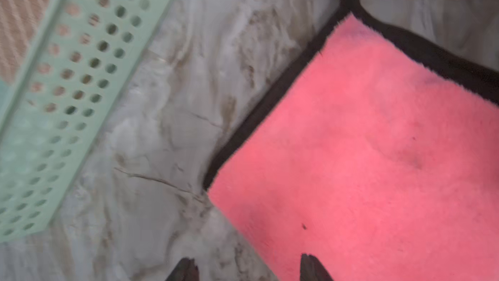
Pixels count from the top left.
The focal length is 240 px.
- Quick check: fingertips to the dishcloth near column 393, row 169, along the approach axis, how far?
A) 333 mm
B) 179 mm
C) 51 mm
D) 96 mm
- C) 51 mm
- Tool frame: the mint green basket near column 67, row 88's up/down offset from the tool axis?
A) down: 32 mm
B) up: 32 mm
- B) up: 32 mm
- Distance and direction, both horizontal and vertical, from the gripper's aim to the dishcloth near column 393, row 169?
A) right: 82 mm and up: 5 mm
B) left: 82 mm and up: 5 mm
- A) right: 82 mm and up: 5 mm
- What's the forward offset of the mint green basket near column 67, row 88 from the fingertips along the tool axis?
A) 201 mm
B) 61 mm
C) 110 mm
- C) 110 mm
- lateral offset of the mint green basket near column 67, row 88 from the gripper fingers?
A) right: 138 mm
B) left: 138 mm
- B) left: 138 mm
